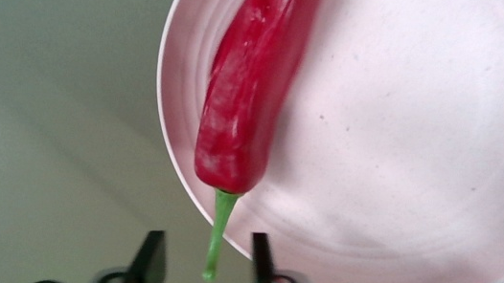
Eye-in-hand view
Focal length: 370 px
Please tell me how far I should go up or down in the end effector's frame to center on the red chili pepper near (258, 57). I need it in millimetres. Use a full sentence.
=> The gripper's vertical error to the red chili pepper near (258, 57), expressed in its own frame, is 93 millimetres up.
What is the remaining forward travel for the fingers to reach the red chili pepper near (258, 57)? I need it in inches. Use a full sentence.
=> Ignoring sideways offset, the red chili pepper near (258, 57) is ahead of the fingertips along the approach axis by 0.3 inches.
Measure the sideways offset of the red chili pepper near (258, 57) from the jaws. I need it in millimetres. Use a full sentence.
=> The horizontal offset in the image from the tool tip to the red chili pepper near (258, 57) is 23 millimetres right.
